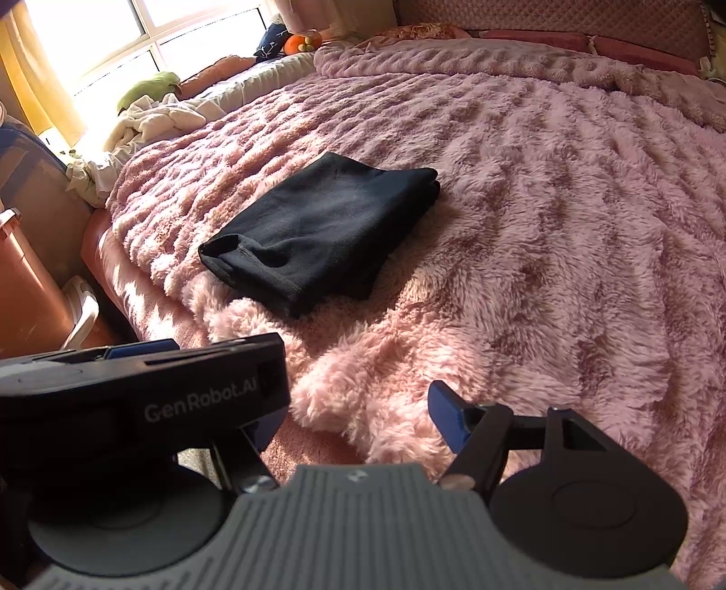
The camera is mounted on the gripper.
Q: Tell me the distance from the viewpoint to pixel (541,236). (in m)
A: 0.273
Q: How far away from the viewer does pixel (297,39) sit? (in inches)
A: 58.3
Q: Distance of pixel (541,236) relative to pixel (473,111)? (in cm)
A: 39.9
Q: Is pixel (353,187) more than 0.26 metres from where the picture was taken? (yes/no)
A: Yes
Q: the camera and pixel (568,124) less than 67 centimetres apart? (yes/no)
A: Yes
